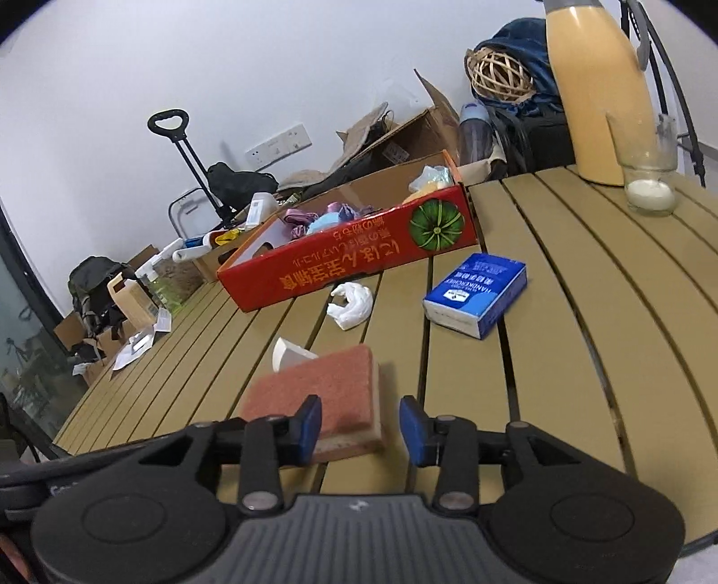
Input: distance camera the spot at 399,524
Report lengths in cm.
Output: 5.0 cm
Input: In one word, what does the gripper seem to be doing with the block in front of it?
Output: Grasping
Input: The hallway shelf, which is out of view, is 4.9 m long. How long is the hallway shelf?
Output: The hallway shelf is 4.9 m long.
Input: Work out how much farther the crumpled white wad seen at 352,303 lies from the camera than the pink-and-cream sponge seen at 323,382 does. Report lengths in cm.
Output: 11.9 cm
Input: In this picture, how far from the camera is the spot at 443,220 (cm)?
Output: 32.4 cm
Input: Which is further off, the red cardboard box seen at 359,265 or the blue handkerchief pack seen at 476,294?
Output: the red cardboard box
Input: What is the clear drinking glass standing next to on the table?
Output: A pale orange jug
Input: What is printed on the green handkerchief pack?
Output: The handkerchief pack is blue, not green.
